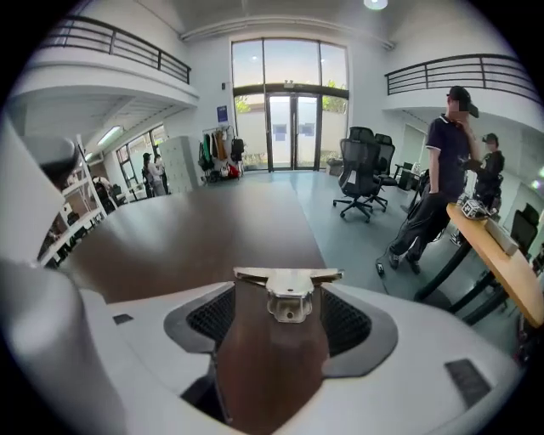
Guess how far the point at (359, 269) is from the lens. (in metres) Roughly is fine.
1.01 m
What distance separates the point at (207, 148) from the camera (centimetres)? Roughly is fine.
302 cm
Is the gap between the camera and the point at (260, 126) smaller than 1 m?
nope
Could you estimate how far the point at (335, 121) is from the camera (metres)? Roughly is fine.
3.24 m
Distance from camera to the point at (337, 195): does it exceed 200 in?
nope
